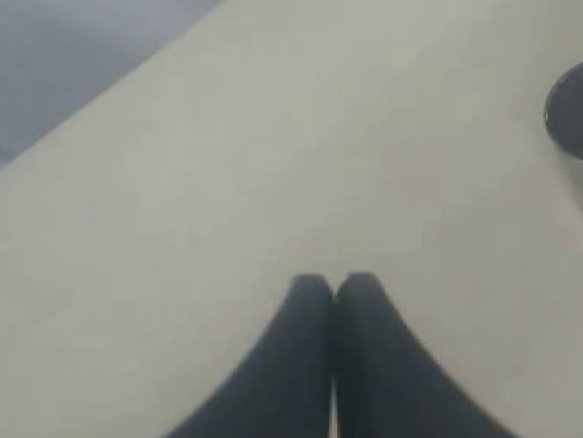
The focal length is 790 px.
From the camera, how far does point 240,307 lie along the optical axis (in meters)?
0.402

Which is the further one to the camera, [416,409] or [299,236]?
[299,236]

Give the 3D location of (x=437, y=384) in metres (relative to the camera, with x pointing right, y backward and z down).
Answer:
(0.016, -0.087, 0.018)

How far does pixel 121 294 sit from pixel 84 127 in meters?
0.129

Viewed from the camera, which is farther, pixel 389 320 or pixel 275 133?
pixel 275 133

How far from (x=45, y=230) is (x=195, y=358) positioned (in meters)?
0.126

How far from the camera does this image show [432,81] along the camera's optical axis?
0.451 m

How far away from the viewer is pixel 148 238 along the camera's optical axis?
438 millimetres

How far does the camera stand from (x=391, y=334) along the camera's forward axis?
0.099 meters

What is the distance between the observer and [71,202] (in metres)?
0.464

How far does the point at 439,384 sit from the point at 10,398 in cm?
34.5

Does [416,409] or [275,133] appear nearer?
[416,409]

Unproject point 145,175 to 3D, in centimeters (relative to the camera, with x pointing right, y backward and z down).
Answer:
(-8.5, -46.5, -2.6)

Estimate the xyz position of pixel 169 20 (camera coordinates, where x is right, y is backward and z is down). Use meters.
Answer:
(-0.108, -0.691, -0.175)

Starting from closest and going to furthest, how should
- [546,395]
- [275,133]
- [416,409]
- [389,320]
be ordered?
1. [416,409]
2. [389,320]
3. [546,395]
4. [275,133]

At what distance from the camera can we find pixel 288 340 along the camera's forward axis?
95 mm

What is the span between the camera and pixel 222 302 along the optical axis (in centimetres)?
40.5

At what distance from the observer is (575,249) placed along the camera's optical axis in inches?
14.73

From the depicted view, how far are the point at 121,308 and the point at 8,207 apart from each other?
10.6 cm

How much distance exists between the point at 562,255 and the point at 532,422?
8.0cm

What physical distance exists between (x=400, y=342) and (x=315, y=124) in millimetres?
366

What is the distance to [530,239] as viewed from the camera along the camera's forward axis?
0.382m

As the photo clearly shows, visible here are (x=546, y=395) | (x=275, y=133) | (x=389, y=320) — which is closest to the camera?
(x=389, y=320)
